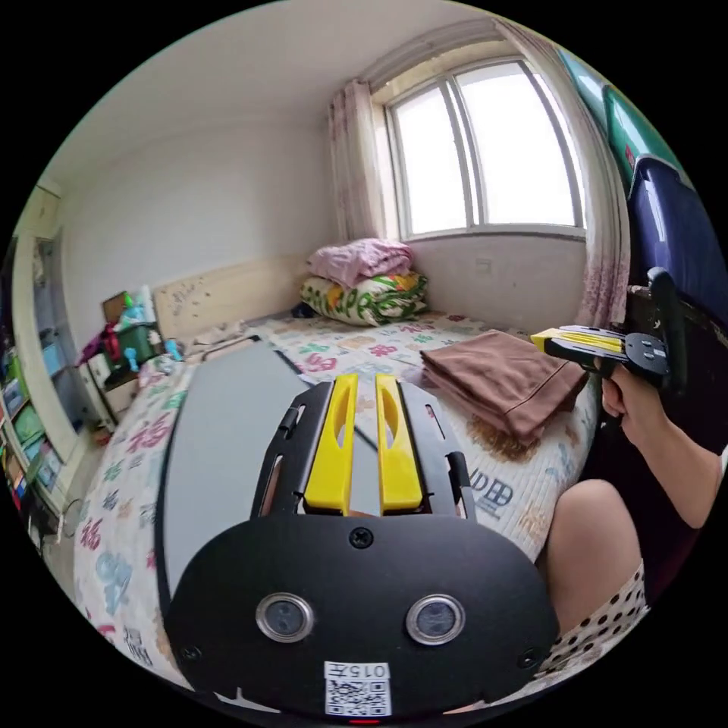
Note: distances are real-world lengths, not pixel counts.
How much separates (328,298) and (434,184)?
3.705 ft

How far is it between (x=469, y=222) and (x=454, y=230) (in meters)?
0.119

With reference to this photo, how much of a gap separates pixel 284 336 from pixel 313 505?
48.14 inches

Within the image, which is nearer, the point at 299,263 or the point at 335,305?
the point at 335,305

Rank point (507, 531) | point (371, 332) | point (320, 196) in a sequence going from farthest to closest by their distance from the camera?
point (320, 196) > point (371, 332) > point (507, 531)

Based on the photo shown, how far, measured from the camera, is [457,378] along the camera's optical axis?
19.40 inches

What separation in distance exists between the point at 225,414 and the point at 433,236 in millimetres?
1350

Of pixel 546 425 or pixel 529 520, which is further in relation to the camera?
pixel 546 425

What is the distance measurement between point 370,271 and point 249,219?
132.7 cm

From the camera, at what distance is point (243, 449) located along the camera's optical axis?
37.4 centimetres

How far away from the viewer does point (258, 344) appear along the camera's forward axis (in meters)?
1.067

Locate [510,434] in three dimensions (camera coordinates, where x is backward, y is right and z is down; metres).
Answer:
(-0.345, 0.280, 0.123)

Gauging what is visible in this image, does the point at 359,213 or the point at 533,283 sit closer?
the point at 533,283

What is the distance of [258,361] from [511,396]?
880mm

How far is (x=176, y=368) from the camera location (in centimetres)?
97.1

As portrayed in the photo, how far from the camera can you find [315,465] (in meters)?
0.071

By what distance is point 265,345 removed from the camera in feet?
3.399

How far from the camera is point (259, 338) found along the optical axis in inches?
46.36

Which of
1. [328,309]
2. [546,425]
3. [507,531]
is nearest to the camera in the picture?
[507,531]

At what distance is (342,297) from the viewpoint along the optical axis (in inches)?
46.58

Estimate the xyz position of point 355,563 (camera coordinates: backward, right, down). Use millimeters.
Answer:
(-39, -2, 47)

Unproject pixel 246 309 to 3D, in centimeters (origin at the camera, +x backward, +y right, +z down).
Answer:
(-160.0, -100.5, -52.0)

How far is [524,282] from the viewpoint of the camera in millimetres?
797
